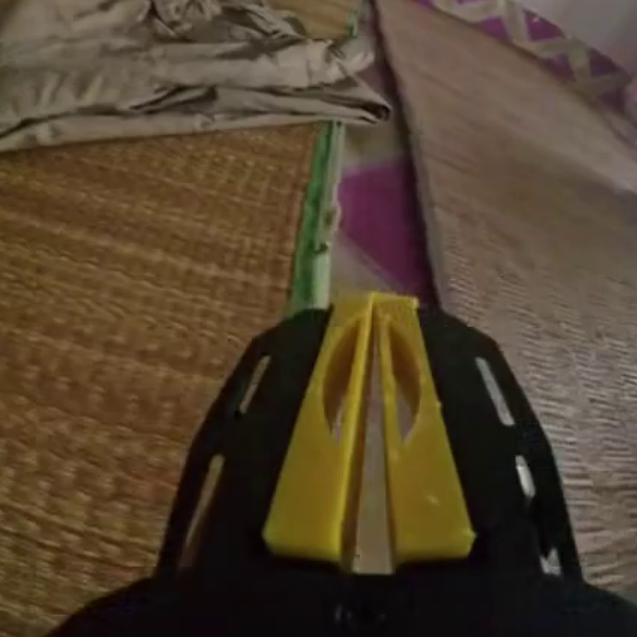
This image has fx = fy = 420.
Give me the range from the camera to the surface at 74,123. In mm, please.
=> 316 mm, roughly.
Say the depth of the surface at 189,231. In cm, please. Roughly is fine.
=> I'd estimate 31 cm.
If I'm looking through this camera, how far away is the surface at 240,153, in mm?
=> It's 392 mm away.
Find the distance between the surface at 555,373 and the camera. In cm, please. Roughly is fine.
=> Depth: 35 cm.
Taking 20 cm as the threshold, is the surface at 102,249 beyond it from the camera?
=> yes
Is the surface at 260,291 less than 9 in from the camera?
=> no
